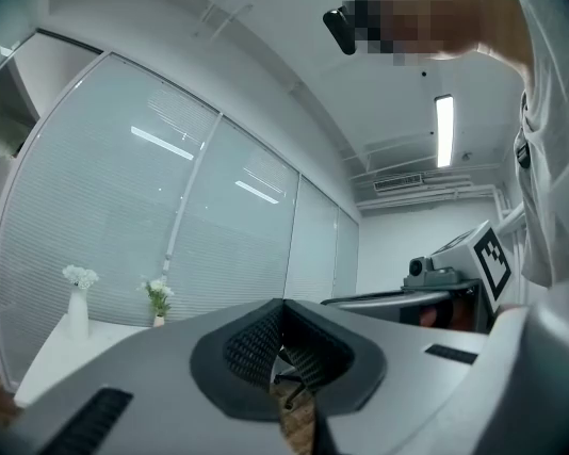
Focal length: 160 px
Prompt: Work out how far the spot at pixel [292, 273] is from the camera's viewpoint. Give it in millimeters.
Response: 1676mm

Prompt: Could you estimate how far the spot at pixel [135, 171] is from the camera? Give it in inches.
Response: 28.6in

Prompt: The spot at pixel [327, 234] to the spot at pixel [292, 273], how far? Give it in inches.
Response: 36.9in

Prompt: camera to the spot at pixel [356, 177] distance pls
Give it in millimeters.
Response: 3171mm

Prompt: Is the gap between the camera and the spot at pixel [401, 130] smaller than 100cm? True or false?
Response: False

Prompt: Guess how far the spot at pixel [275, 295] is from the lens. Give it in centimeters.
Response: 147.7cm

